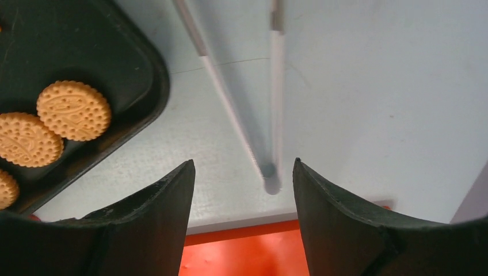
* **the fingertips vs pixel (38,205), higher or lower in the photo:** higher
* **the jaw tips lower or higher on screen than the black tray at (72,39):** lower
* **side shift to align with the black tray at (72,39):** left: 4.6 inches
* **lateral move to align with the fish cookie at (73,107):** left: 4.9 inches
